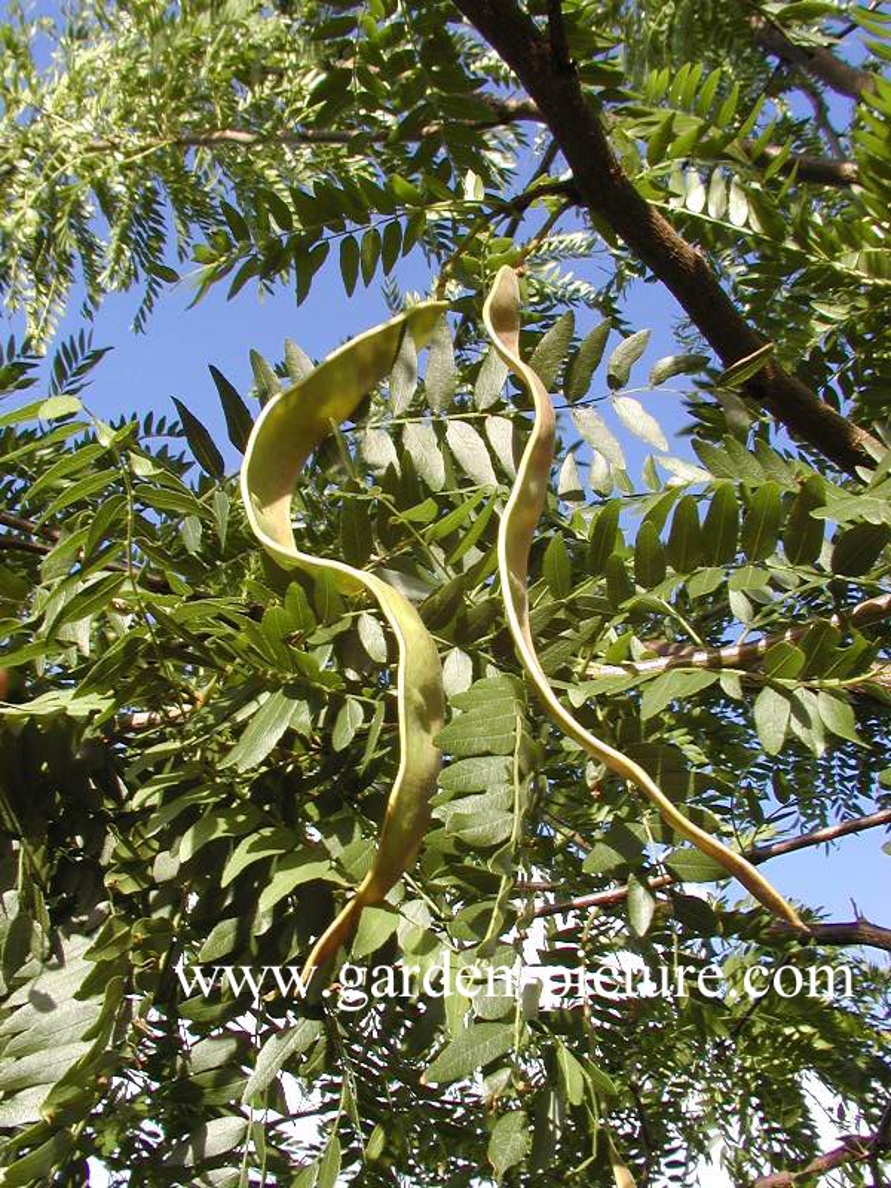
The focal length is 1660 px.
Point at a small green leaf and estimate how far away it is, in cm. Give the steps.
Pixel: (440, 367)
Endpoints: (438, 410), (443, 315)
Size in the image = √((443 − 438)² + (410 − 315)²) = 95 px
Physical size ≈ 3.1 cm
Distance = focal length × physical size / size in the image = 1660 × 3.1 / 95 = 54.2 cm
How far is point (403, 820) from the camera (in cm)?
43.5
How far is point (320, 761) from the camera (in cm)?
50.9
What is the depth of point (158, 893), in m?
0.51
